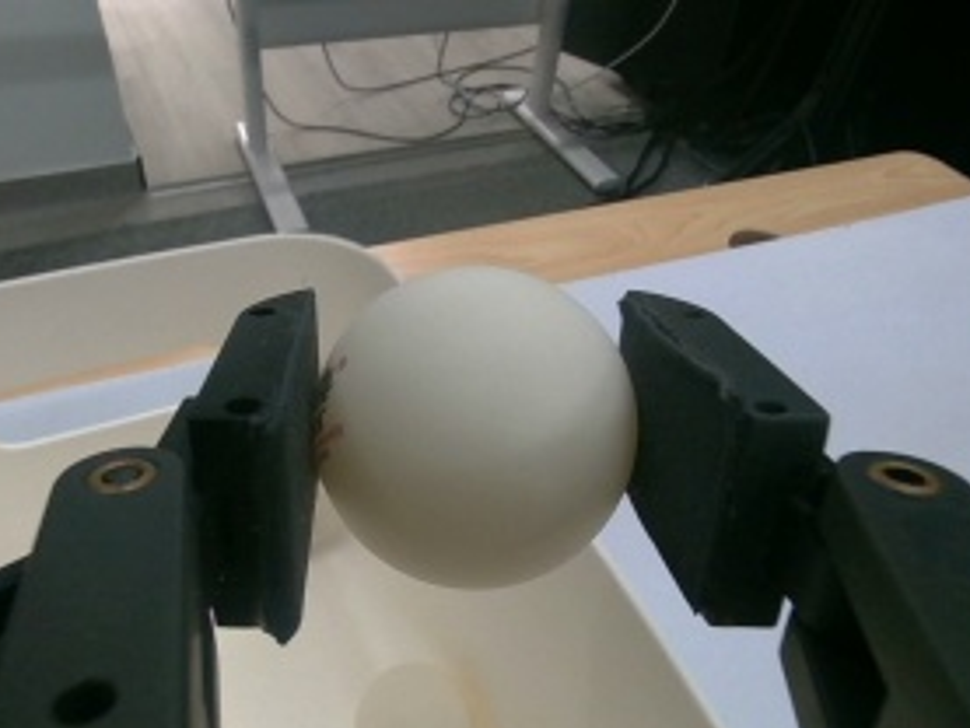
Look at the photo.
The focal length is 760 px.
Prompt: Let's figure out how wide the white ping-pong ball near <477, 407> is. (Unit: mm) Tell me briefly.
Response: The physical width of the white ping-pong ball near <477, 407> comes out to 43 millimeters.

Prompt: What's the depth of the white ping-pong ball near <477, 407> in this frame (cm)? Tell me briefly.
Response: The white ping-pong ball near <477, 407> lies at roughly 9.9 centimeters from the camera.

